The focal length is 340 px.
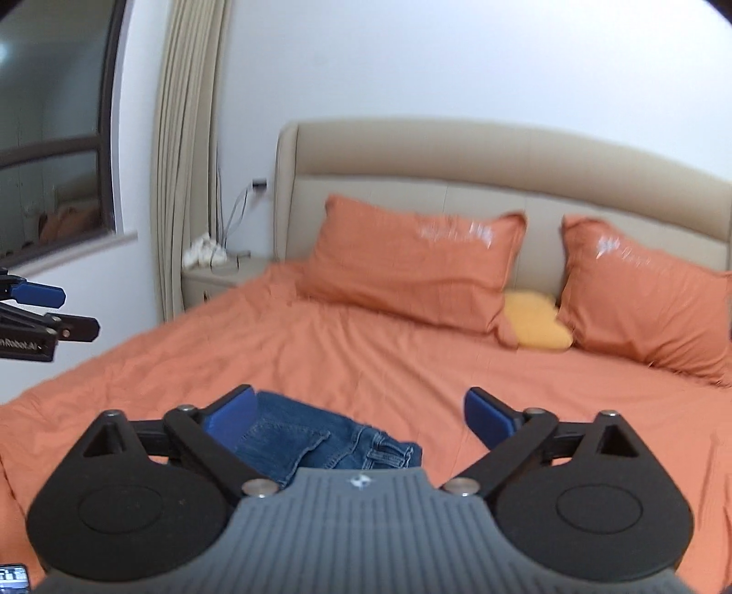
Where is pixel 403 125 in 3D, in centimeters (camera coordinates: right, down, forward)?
(14.5, -69.8, 116.4)

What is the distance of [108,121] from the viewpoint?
1118 mm

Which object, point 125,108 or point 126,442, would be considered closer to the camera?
point 126,442

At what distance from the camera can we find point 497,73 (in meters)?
1.007

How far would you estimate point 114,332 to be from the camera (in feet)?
4.432

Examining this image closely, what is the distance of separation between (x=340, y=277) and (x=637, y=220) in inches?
41.74

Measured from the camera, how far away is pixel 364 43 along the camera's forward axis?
116.3cm

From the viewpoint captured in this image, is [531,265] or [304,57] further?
[304,57]

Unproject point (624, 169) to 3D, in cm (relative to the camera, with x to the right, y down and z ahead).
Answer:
(89.1, -47.7, 84.2)

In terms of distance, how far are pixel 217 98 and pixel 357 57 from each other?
84.7 centimetres

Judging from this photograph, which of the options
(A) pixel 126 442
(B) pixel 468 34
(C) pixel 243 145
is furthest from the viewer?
(C) pixel 243 145

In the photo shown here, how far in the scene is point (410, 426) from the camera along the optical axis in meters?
0.596

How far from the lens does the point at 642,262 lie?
76.8 centimetres

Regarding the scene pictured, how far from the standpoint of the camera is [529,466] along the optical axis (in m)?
0.067

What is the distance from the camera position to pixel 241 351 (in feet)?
2.617

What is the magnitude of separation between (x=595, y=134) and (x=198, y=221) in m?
1.906

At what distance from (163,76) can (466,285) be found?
5.649ft

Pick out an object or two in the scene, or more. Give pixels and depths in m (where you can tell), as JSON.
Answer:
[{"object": "window", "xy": [51, 128]}, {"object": "pants", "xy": [302, 439], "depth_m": 0.497}]
